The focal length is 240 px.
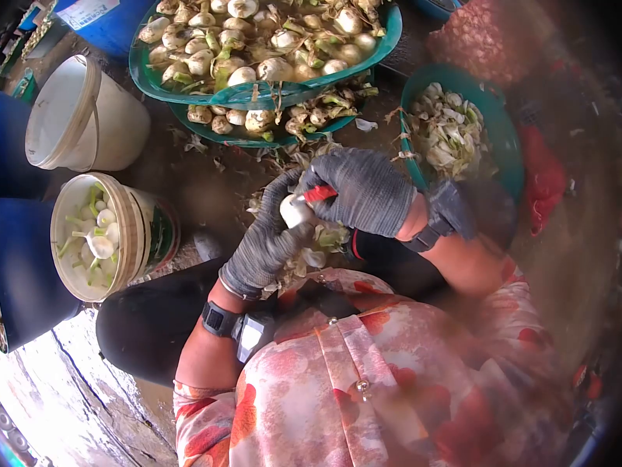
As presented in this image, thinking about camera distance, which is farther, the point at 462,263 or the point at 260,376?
the point at 462,263

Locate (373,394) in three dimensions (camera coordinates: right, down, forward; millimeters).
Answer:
(54, 131, 158)

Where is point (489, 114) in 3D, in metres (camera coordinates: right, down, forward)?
(0.665, -0.437, 0.611)

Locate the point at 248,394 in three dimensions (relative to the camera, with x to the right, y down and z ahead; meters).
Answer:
(-0.059, 0.160, 0.193)

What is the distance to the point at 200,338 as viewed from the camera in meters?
0.251

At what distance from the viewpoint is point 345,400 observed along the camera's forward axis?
6.26 inches

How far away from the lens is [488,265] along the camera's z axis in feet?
0.774

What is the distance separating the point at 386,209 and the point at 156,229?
51.3 cm

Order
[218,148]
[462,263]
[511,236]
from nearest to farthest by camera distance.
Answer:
[462,263] < [511,236] < [218,148]

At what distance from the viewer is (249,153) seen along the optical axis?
2.145 feet

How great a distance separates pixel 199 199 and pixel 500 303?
737mm

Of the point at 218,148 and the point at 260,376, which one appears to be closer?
the point at 260,376

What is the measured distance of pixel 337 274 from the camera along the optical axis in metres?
0.371

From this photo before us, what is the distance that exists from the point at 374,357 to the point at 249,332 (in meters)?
0.142

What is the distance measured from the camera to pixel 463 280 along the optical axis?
264mm

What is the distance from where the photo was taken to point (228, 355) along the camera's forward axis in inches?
10.02

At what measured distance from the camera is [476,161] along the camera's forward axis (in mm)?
553

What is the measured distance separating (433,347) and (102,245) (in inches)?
22.98

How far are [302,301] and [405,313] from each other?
0.526 feet

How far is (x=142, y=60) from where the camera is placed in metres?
0.280

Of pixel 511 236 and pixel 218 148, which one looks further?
pixel 218 148

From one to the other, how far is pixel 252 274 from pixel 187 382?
0.178m

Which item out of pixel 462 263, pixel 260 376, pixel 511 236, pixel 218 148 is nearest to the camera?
pixel 260 376
